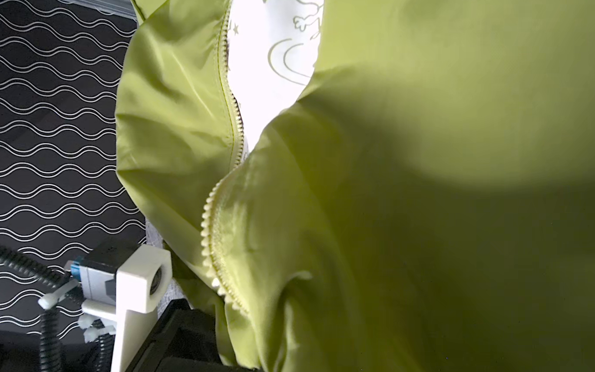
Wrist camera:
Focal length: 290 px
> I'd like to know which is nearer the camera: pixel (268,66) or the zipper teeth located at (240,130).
That's pixel (268,66).
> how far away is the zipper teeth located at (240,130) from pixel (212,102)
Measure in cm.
It's about 3.6 centimeters.
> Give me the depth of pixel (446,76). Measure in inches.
It's about 3.9 inches away.
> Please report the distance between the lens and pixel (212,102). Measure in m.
Roughly 0.252 meters from the viewpoint.
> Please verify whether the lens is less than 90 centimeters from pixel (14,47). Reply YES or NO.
YES
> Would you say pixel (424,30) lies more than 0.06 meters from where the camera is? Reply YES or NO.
YES
